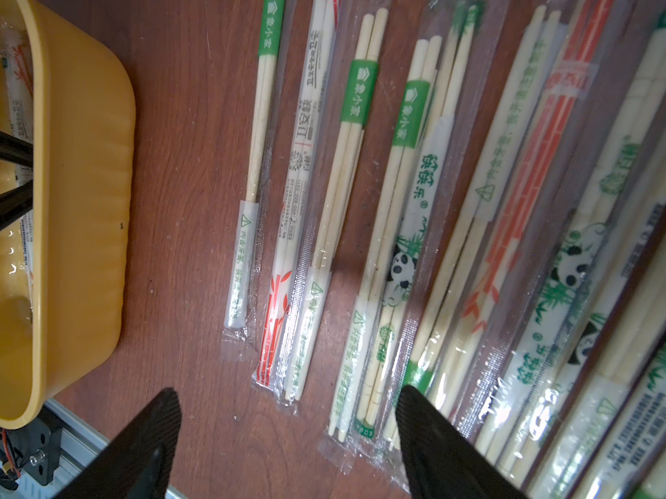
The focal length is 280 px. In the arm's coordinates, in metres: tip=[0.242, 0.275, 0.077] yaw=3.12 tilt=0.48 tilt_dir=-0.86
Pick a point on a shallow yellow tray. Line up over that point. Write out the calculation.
Shallow yellow tray: at (5, 354)
Going straight down, the gripper lands at: (334, 328)
Offset right in the image ≈ -0.256 m
Offset up in the image ≈ -0.046 m
Image right, in the arm's axes = (cos(yaw), sin(yaw)) = (cos(3.12), sin(3.12)) = (-1.000, 0.022)
Image up, in the arm's axes = (-sin(yaw), cos(yaw)) = (-0.022, -1.000)
Move = offset right × image right + offset up × image up = -0.256 × (-1.000, 0.022) + (-0.046) × (-0.022, -1.000) = (0.257, 0.040) m
Target = tip + move = (0.242, 0.275) + (0.257, 0.040) = (0.499, 0.315) m
Distance to move = √(0.257² + 0.040²) = 0.260 m
Lined up to begin with (within 0.02 m)? 0.260 ≥ 0.02, so no
